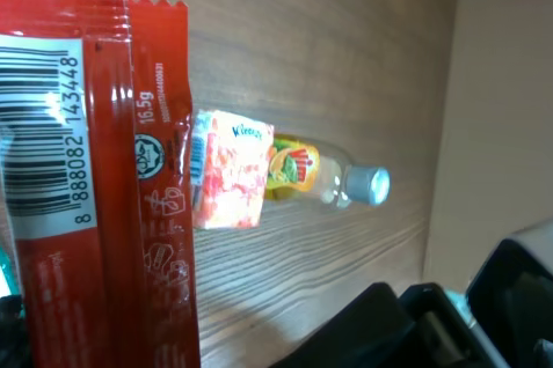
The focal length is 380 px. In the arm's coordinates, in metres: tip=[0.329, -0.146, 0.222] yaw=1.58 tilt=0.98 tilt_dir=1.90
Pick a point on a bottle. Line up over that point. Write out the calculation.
Bottle: pixel (313, 170)
Where the gripper would land: (4, 168)
Error right in the picture ~ 0.183 m
Error up in the picture ~ -0.019 m
Picture right, in the arm's axes = (cos(yaw), sin(yaw)) = (cos(1.58), sin(1.58)) = (-0.009, 1.000)
Picture up, in the arm's axes = (-sin(yaw), cos(yaw)) = (-1.000, -0.009)
Move = error right * picture right + error up * picture up = 0.183 * (-0.009, 1.000) + (-0.019) * (-1.000, -0.009) = (0.017, 0.183) m
Goal = tip + move = (0.329, -0.146) + (0.017, 0.183) = (0.346, 0.037) m
Length of the move = sqrt(0.017**2 + 0.183**2) = 0.184 m
Lined up before the move (within 0.02 m)? 0.184 >= 0.02, so no
